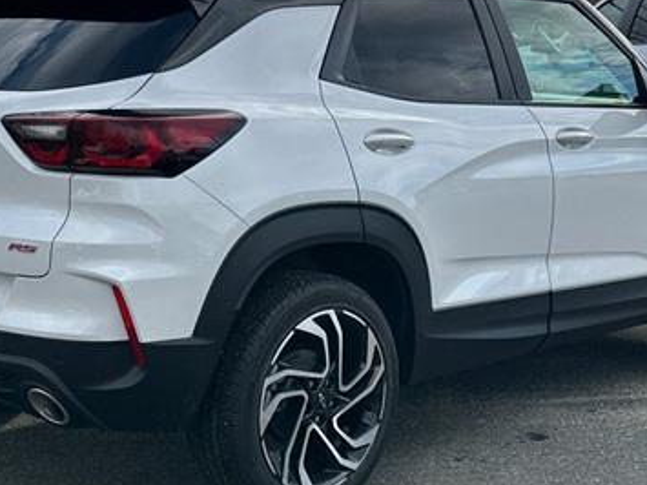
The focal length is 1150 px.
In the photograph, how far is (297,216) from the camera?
3498mm

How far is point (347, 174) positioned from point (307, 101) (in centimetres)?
26

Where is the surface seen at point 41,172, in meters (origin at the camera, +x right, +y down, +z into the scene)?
(-0.80, -0.20, 3.23)

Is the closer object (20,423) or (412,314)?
(412,314)

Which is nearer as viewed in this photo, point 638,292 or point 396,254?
point 396,254

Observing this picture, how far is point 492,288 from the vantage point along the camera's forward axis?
4.19 metres

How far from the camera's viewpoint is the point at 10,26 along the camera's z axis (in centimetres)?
366

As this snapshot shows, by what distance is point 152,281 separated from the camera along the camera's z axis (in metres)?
3.19

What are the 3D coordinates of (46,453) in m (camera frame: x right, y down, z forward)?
(-1.04, 0.79, 4.34)

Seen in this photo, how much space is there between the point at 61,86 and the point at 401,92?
120 cm

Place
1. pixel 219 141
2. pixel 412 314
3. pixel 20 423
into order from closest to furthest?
pixel 219 141
pixel 412 314
pixel 20 423

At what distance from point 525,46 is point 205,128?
1.66 m

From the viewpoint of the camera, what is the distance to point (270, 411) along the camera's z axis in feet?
11.7

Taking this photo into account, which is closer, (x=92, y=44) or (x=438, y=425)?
(x=92, y=44)

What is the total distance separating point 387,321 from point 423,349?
0.19 m

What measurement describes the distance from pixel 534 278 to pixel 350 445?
1.02m

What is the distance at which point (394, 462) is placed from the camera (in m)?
4.31

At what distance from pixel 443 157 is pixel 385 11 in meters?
0.56

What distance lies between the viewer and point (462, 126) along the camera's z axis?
158 inches

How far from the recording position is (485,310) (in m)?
4.17

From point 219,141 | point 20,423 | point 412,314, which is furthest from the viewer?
point 20,423

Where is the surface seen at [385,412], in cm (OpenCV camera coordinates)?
(21, 58, 392)

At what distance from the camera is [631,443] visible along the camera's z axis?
453 cm
